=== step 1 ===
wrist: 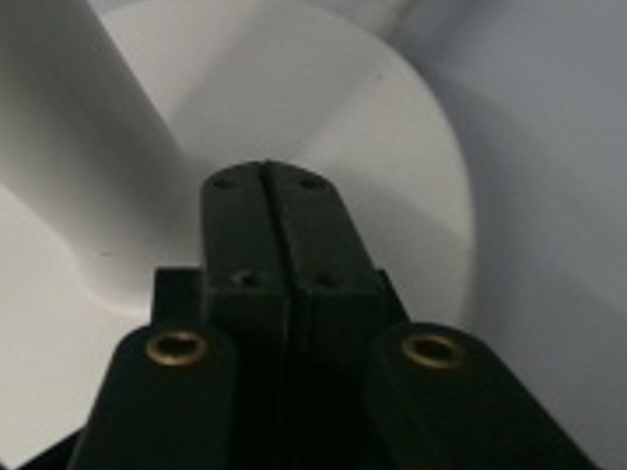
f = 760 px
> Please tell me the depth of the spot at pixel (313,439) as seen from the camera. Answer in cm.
7.6 cm from the camera.
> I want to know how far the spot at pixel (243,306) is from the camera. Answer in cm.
7.2 cm or so.
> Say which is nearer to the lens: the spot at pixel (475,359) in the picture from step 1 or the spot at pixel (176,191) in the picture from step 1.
That's the spot at pixel (475,359) in the picture from step 1.
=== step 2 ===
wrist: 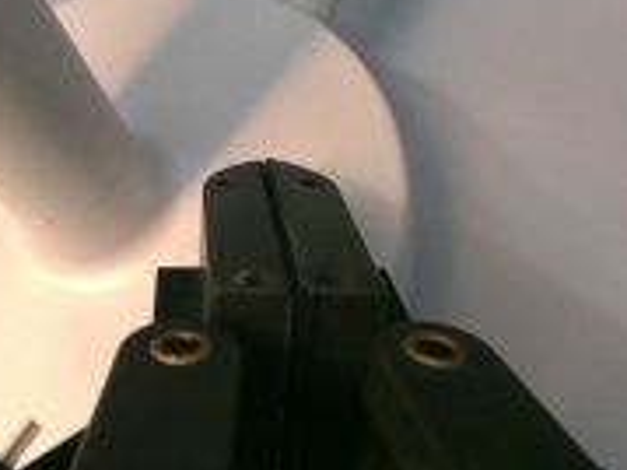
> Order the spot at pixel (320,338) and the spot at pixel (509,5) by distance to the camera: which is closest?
Looks like the spot at pixel (320,338).
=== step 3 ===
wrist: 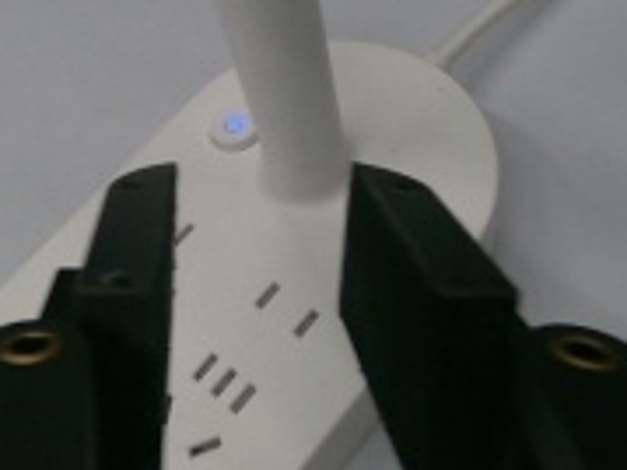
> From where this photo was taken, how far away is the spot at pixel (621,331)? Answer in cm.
It's about 21.6 cm away.
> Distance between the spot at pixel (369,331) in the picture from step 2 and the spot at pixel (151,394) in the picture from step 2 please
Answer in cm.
Roughly 2.3 cm.
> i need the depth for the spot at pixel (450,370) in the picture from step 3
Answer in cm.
7.9 cm or so.
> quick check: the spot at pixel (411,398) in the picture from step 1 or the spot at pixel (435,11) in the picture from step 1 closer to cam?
It looks like the spot at pixel (411,398) in the picture from step 1 is nearer.
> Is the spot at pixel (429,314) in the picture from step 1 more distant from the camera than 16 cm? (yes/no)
No.
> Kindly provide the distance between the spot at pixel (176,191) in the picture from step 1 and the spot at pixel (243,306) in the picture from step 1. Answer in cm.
Best guess: 2.5 cm.
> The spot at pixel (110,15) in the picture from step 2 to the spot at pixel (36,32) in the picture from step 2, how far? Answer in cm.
~6.4 cm
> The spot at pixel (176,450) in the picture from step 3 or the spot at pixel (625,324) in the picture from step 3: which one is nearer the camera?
I'd say the spot at pixel (176,450) in the picture from step 3.
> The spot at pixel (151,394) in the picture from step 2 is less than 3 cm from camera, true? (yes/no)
No.
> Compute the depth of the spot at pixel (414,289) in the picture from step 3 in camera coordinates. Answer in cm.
It's 8.2 cm away.
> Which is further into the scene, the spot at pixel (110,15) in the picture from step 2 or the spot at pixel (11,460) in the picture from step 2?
The spot at pixel (110,15) in the picture from step 2 is deeper.
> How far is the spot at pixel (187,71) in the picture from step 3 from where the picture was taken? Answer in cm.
28.5 cm from the camera.
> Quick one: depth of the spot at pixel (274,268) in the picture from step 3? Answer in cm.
20.3 cm or so.
